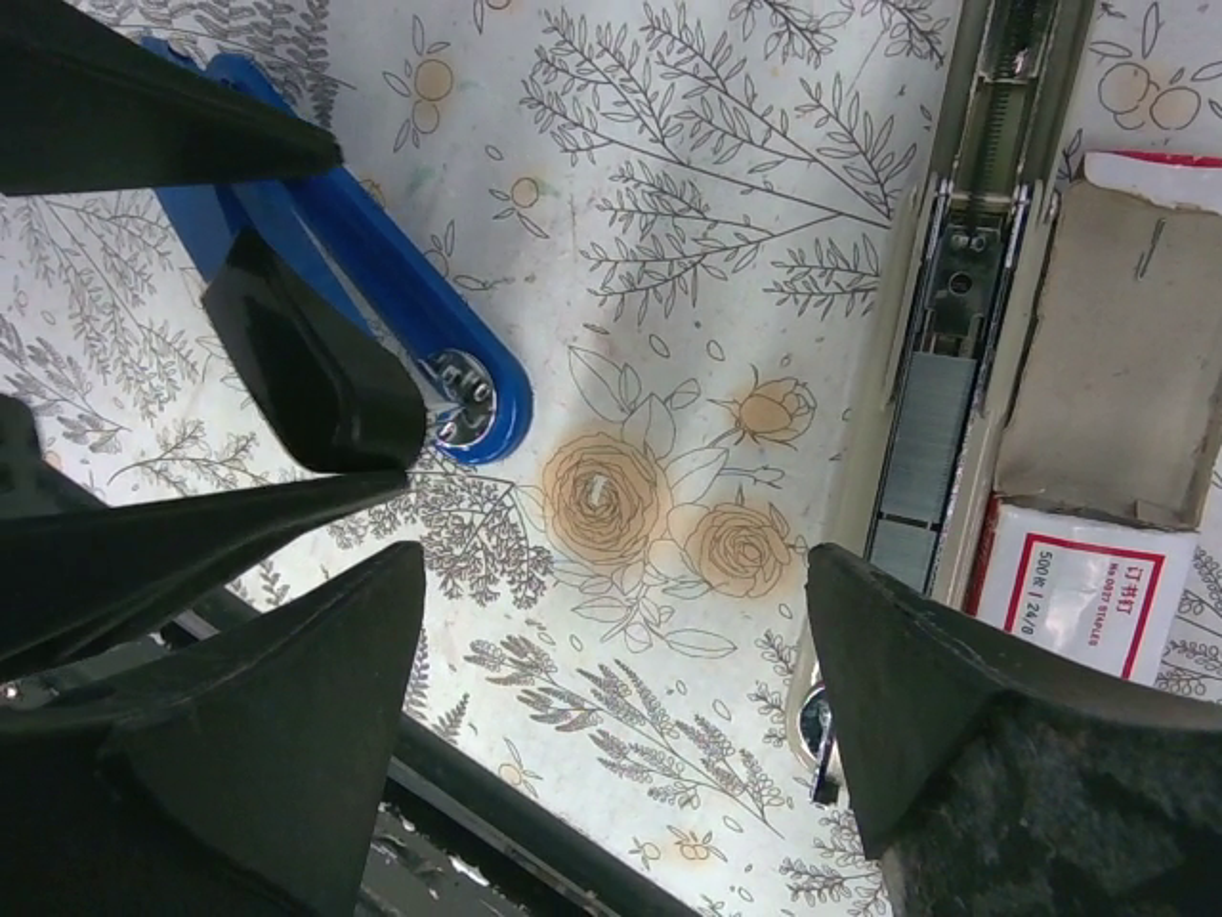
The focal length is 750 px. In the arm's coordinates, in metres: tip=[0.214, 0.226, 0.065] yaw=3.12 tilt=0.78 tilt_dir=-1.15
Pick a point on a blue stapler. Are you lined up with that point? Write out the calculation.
Blue stapler: at (472, 383)
Spot straight below the gripper: (703, 496)
Offset right in the image ≈ -0.064 m
Offset up in the image ≈ 0.031 m
Image right, in the arm's axes = (cos(yaw), sin(yaw)) = (cos(3.12), sin(3.12)) = (-1.000, 0.022)
Image up, in the arm's axes = (-sin(yaw), cos(yaw)) = (-0.022, -1.000)
Move = offset right × image right + offset up × image up = -0.064 × (-1.000, 0.022) + 0.031 × (-0.022, -1.000) = (0.063, -0.032) m
Target = tip + move = (0.214, 0.226) + (0.063, -0.032) = (0.277, 0.194) m
Distance to move = √(0.063² + (-0.032)²) = 0.071 m
Lined up (within 0.02 m)? 0.071 ≥ 0.02, so no
